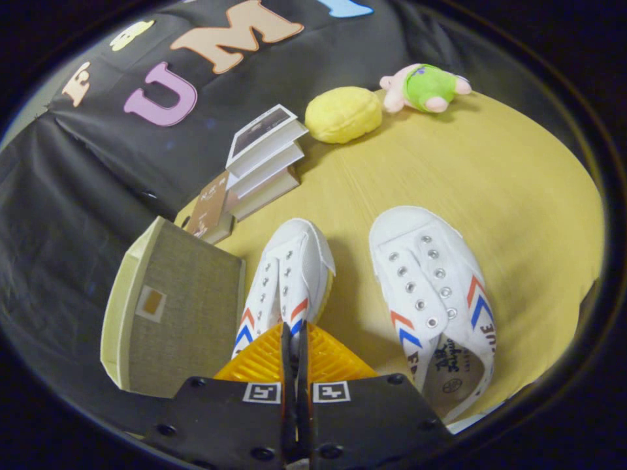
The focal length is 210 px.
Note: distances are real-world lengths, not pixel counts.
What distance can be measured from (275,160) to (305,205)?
11.7cm

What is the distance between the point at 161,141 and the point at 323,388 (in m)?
0.998

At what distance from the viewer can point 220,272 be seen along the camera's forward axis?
294 mm

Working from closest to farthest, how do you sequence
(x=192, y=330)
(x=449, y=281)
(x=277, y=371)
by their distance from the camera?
(x=277, y=371)
(x=449, y=281)
(x=192, y=330)

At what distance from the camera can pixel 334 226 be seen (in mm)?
302

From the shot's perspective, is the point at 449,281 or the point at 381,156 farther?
the point at 381,156

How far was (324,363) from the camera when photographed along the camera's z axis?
9.1 centimetres

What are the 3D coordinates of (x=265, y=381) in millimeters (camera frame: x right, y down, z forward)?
(-20, 75, 72)

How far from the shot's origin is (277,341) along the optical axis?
0.111 m

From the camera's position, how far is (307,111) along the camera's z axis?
0.372 metres

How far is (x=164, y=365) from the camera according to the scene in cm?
14.4

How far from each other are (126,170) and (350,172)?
39.20 inches

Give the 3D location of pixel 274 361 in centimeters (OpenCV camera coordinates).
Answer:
(-1.9, 7.4, 9.0)

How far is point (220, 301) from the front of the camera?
26.8 cm

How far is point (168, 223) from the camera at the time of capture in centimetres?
24.1

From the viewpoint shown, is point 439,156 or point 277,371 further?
point 439,156

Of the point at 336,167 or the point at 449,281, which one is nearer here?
the point at 449,281

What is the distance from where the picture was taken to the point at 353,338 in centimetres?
20.4

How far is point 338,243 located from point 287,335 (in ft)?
0.596

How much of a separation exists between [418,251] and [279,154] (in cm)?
30.5

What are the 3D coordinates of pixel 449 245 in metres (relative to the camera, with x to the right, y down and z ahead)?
(0.121, 0.009, 0.162)

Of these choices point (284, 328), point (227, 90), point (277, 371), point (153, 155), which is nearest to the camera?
point (277, 371)

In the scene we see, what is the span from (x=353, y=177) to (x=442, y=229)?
0.195 metres
